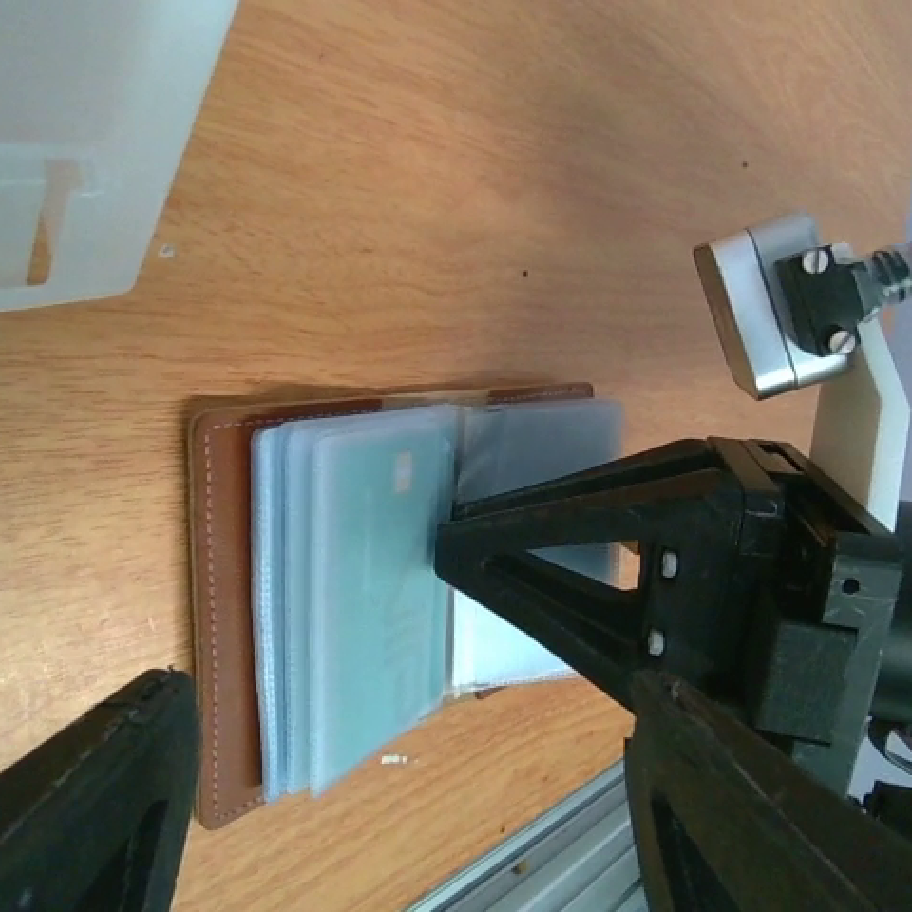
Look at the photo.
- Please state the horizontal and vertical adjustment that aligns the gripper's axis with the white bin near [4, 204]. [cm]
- left: 5.2 cm, up: 5.9 cm
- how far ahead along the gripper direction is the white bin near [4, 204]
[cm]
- 2.6 cm
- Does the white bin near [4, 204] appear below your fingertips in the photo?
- no
